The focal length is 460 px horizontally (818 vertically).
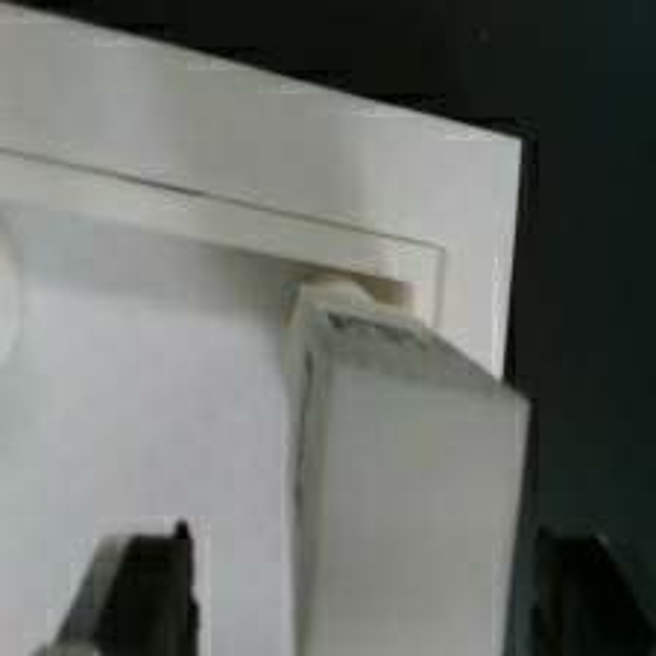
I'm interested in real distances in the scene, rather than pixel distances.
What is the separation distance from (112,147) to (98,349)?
0.047 metres

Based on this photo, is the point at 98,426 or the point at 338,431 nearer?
the point at 338,431

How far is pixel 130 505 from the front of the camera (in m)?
0.157

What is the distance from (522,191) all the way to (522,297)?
21mm

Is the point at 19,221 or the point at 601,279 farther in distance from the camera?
the point at 601,279

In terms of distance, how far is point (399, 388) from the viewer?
0.068 metres

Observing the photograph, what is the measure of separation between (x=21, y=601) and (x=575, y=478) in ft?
0.652

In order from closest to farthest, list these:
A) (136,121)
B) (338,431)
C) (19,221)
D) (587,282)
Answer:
1. (338,431)
2. (136,121)
3. (19,221)
4. (587,282)

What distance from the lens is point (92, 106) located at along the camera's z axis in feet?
0.392

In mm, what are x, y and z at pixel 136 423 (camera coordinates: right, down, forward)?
(-66, 19, 154)

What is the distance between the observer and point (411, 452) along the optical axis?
0.069 m

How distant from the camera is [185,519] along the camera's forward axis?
15.9 cm

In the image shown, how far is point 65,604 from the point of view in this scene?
0.157m

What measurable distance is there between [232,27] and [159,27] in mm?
23

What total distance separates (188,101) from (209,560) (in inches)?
3.50

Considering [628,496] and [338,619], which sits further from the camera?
[628,496]

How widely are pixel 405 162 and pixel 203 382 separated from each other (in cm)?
7.8

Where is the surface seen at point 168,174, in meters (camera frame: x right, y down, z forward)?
(-0.044, -0.022, 0.124)

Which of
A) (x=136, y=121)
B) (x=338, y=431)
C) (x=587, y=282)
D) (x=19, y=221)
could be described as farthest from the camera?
(x=587, y=282)

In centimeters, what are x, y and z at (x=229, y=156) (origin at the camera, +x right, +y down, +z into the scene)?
(-2.8, -2.5, 12.5)

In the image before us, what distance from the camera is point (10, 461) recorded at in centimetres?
15.0

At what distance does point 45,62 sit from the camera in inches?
4.62

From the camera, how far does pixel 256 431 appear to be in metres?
0.160
